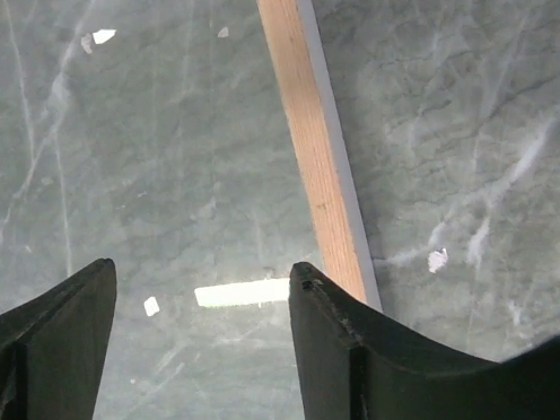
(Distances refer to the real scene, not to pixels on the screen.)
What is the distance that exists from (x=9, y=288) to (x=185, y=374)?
0.141 m

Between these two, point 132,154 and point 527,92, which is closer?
point 527,92

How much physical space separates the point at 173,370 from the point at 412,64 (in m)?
0.212

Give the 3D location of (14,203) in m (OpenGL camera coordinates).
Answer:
(-0.168, 0.004, -0.291)

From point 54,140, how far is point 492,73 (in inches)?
8.59

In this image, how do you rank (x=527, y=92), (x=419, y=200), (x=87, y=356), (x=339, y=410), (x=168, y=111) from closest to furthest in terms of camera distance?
1. (x=339, y=410)
2. (x=87, y=356)
3. (x=527, y=92)
4. (x=419, y=200)
5. (x=168, y=111)

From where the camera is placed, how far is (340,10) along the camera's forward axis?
7.72 inches

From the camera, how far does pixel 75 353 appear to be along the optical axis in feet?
0.337

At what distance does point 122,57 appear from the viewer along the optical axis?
234mm

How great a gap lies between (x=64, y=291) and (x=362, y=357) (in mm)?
69

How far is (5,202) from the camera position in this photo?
29.3 centimetres

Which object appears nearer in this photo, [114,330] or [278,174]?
[278,174]

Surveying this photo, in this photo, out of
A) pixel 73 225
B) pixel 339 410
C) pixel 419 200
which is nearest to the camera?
pixel 339 410

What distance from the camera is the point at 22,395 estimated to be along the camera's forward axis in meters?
0.075

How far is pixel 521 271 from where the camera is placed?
20.6 cm

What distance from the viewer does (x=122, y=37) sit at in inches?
9.07

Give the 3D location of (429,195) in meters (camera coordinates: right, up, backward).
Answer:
(0.060, 0.006, -0.208)

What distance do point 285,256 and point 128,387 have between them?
0.501 ft

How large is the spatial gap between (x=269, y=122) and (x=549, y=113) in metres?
0.106

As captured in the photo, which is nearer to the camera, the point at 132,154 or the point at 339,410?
the point at 339,410

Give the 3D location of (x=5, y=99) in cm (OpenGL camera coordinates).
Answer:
(-16.0, 6.4, -26.7)

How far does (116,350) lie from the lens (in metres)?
0.300

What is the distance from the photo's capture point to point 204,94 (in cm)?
22.6
